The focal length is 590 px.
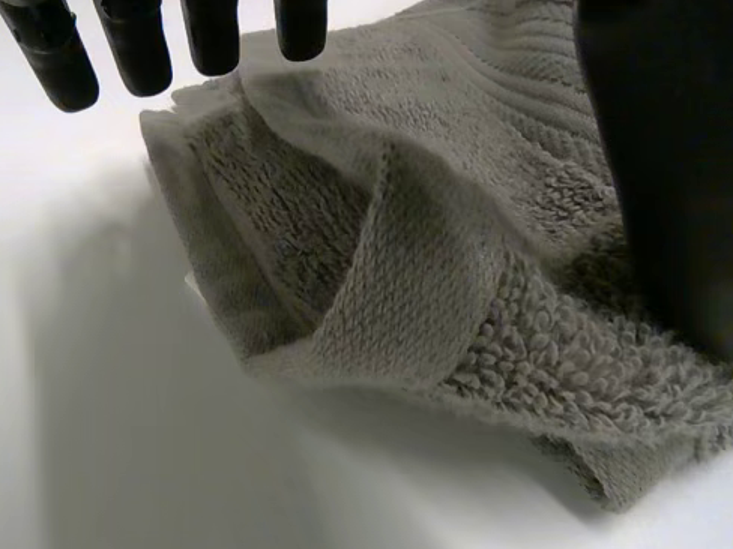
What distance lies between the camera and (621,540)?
0.629 feet

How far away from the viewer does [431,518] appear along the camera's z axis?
195 millimetres

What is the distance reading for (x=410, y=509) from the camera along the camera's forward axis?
0.646 ft

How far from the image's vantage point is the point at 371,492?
200 mm

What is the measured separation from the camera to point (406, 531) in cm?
19.2

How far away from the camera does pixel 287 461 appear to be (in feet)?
0.678
